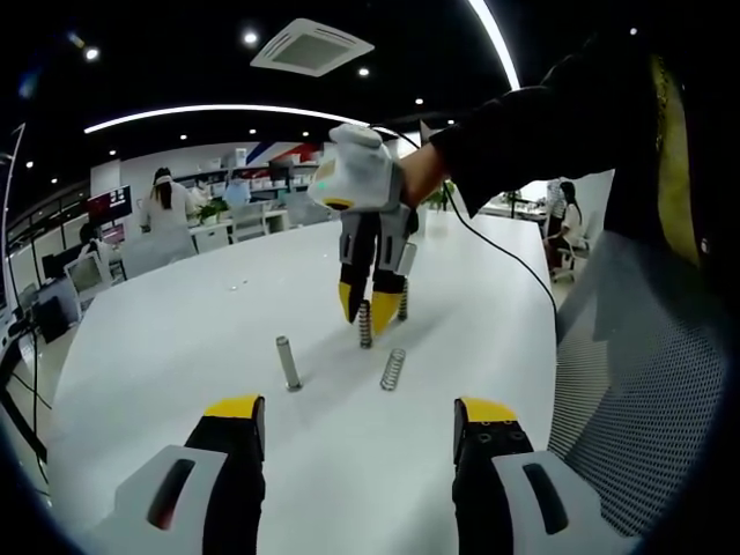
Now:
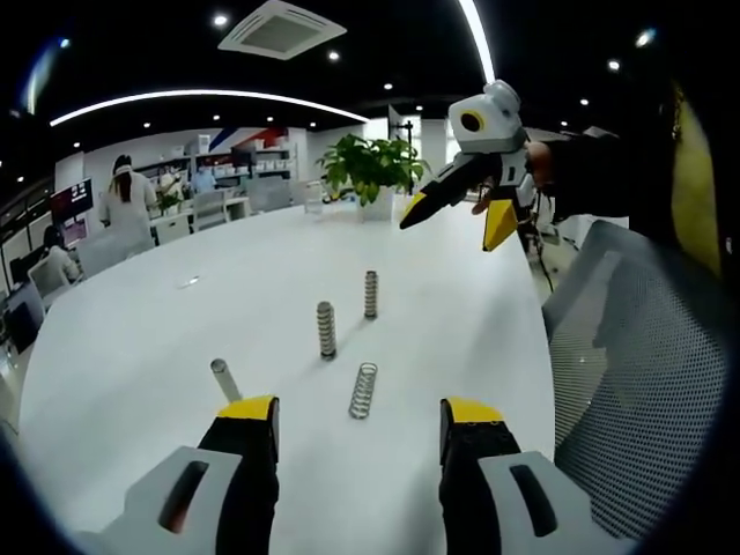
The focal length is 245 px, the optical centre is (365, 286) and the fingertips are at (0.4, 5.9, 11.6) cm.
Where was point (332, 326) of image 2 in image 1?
[370, 320]
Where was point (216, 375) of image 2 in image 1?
[279, 347]
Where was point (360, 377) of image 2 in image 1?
[388, 364]
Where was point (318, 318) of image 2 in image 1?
[360, 312]
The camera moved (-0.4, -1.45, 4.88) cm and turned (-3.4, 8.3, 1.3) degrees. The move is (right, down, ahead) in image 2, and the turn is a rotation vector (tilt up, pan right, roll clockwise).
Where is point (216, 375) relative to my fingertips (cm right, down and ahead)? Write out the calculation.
Same point in image 1: (279, 347)
Lens distortion: too large to triangulate
Depth by eye: about 13.2 cm
Right of the camera: about -9.8 cm
Down from the camera: about 5.8 cm
From the fingertips = (right, down, depth) - fingertips = (-9.8, 5.8, 13.2) - (0.4, 5.9, 11.6) = (-10.2, -0.1, 1.6) cm
Would the fingertips close on that exact spot? no
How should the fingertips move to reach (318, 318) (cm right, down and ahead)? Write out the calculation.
Same point in image 1: (360, 312)
Lens distortion: small
Without the rotation = (360, 312) rotated by (3.4, -8.3, -1.3) degrees = (325, 298)
Parallax in y = 298 - 318 = -20 px
Pixels from centre = 298 - 286 = 12 px
Depth = (focal length * move down - pixels from centre * move ahead) / parallax = (245 * (-1.45) - 12 * 4.88) / (-20) = (-355.25 - 58.56) / (-20) = -413.81 / (-20) = 20.7 cm
Right of the camera = (x - centre x) * depth / focal length = (318 - 365) * 20.7 / 245 = -4.0 cm
Down from the camera = (y - centre y) * depth / focal length = (318 - 286) * 20.7 / 245 = 2.7 cm
From the fingertips = (right, down, depth) - fingertips = (-4.0, 2.7, 20.7) - (0.4, 5.9, 11.6) = (-4.4, -3.2, 9.1) cm
Would the fingertips close on that exact spot? no
